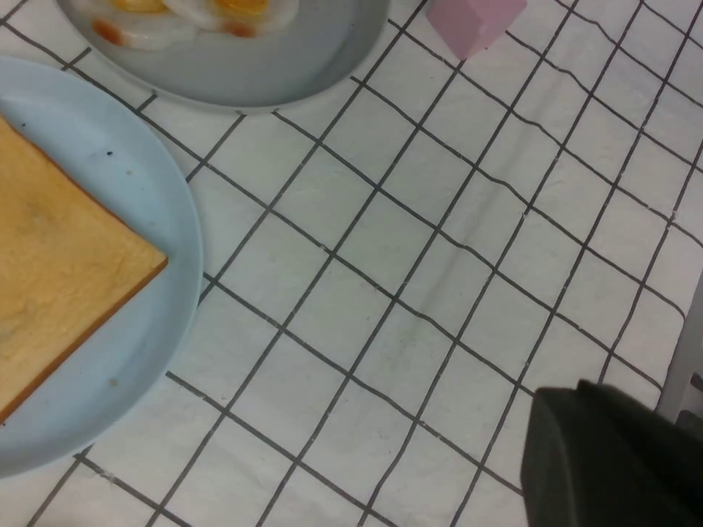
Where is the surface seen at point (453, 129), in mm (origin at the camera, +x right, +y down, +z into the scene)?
(59, -77, 386)

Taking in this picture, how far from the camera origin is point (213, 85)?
0.343 metres

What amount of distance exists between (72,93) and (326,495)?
22.2cm

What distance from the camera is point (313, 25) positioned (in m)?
0.375

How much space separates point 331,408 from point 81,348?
11.7 cm

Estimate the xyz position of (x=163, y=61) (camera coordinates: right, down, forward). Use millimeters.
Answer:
(-97, -104, 338)

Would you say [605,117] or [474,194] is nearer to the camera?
[474,194]

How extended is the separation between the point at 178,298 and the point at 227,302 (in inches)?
1.03

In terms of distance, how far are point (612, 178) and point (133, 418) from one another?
1.007ft

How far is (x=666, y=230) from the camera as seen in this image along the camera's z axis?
41.2cm

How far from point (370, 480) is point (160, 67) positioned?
0.230m

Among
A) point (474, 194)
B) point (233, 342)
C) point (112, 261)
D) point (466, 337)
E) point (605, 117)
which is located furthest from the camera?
point (605, 117)

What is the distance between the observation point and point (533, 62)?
0.421m

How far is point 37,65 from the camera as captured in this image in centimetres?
30.0

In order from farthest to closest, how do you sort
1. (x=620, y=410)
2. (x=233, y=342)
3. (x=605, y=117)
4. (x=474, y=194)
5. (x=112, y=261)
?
(x=605, y=117) → (x=474, y=194) → (x=233, y=342) → (x=112, y=261) → (x=620, y=410)

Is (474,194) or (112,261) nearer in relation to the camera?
(112,261)

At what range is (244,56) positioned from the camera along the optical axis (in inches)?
14.00

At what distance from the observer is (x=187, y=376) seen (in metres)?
0.297

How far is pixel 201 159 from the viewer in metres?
0.331

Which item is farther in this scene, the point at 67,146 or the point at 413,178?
the point at 413,178

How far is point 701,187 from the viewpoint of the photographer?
1.416 ft

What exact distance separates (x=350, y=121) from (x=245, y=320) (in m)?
0.128

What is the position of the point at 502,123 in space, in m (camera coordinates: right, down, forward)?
(0.089, -0.083, 0.397)
